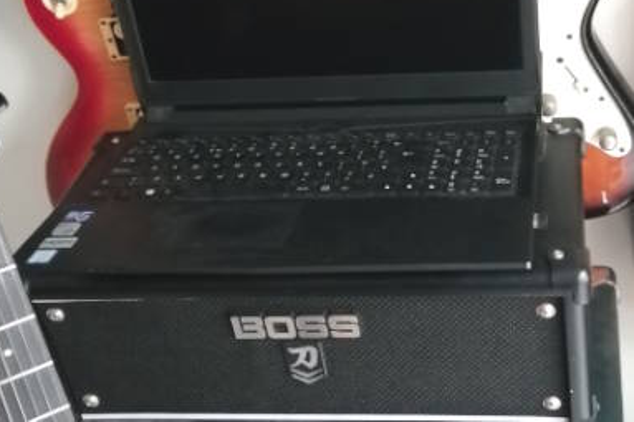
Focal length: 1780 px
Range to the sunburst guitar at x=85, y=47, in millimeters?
1644 millimeters

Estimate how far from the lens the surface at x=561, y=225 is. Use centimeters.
136.5 centimeters

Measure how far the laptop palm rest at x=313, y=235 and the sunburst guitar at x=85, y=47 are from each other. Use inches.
14.2 inches

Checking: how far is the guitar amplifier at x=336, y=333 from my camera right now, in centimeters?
137.3 centimeters

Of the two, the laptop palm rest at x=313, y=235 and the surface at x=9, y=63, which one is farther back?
the surface at x=9, y=63

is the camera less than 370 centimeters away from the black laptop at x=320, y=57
yep

